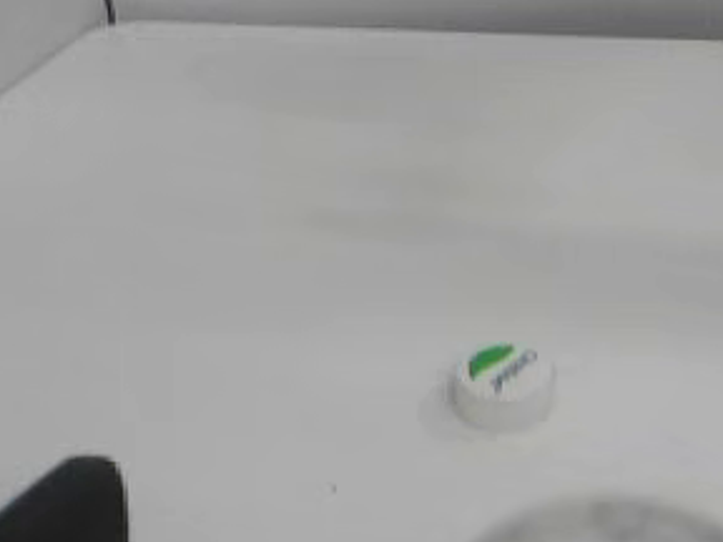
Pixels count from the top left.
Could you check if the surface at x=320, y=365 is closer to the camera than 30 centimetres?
No
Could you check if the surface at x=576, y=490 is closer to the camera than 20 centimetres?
No
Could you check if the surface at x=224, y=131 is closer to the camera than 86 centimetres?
Yes
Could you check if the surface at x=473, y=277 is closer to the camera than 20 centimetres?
No
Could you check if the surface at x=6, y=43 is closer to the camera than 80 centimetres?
Yes
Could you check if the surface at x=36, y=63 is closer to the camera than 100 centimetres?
Yes
